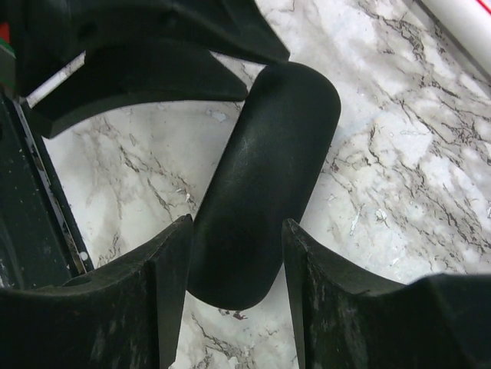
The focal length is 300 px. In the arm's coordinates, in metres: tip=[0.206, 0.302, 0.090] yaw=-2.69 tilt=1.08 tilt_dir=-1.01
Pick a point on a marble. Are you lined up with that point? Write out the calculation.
Marble: pixel (400, 204)
Spot straight below the gripper: (246, 229)
Gap right in the picture ≈ 0.097 m
Gap up in the picture ≈ 0.017 m
Picture right, in the arm's axes = (cos(yaw), sin(yaw)) = (cos(-2.69), sin(-2.69)) = (-0.900, -0.436)
Picture up, in the arm's axes = (-sin(yaw), cos(yaw)) = (0.436, -0.900)
Move = gap right × picture right + gap up × picture up = 0.097 × (-0.900, -0.436) + 0.017 × (0.436, -0.900) = (-0.080, -0.058) m
Target = tip + move = (0.206, 0.302) + (-0.080, -0.058) = (0.126, 0.244) m
Length of the move = √((-0.080)² + (-0.058)²) = 0.099 m
Lined up (within 0.02 m)? 0.099 ≥ 0.02, so no
